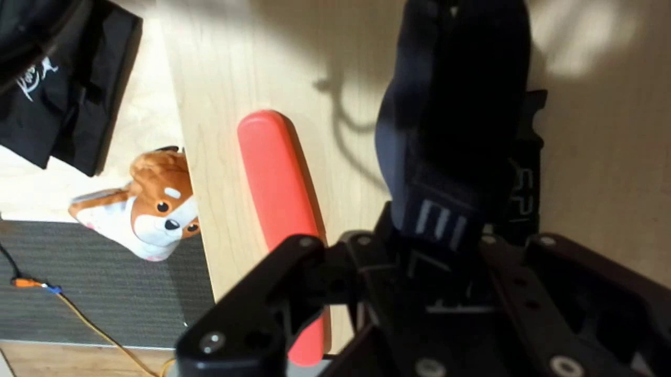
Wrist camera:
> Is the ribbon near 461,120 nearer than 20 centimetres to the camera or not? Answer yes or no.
yes
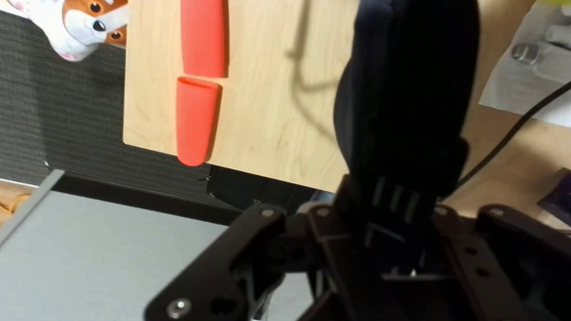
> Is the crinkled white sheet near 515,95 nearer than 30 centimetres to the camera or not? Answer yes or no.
no
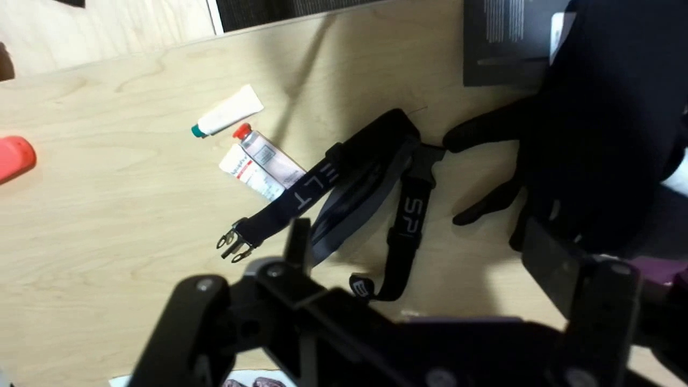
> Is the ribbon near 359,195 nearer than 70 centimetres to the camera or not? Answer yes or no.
yes
